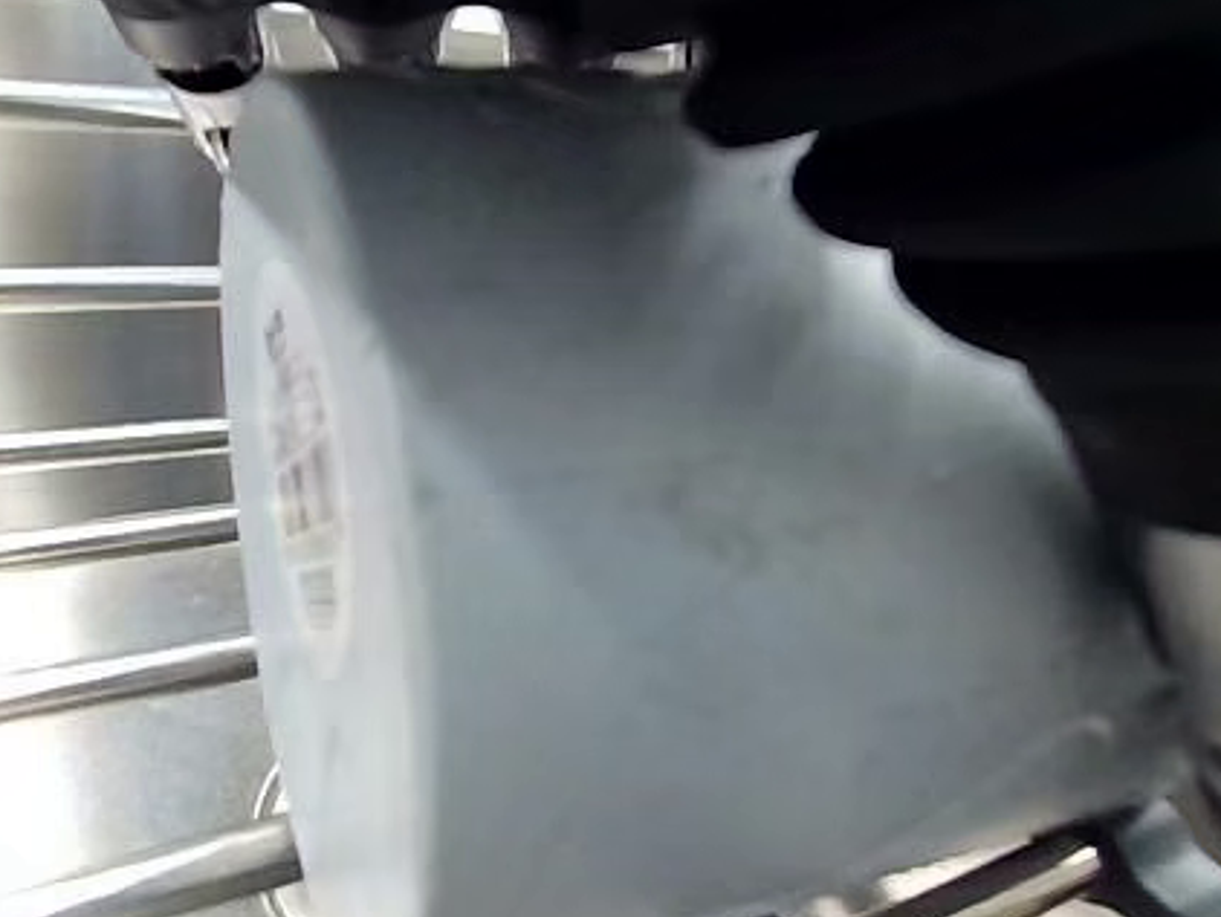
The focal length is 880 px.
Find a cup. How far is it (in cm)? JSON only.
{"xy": [643, 588], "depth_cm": 6.7}
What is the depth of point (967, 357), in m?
0.079
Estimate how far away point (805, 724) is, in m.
0.068
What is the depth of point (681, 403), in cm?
7.1
